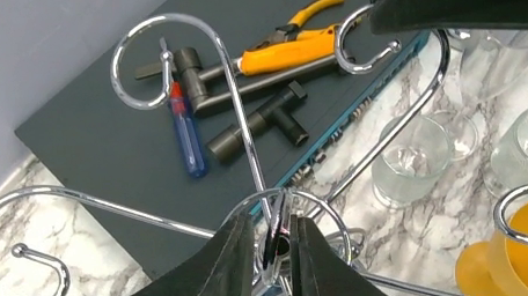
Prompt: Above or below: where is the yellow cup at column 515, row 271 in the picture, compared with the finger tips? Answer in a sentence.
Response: In the picture, the yellow cup at column 515, row 271 is below the finger tips.

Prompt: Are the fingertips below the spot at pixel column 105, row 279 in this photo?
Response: No.

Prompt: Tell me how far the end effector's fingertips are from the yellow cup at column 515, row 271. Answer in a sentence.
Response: From the fingertips, the distance to the yellow cup at column 515, row 271 comes to 26.0 cm.

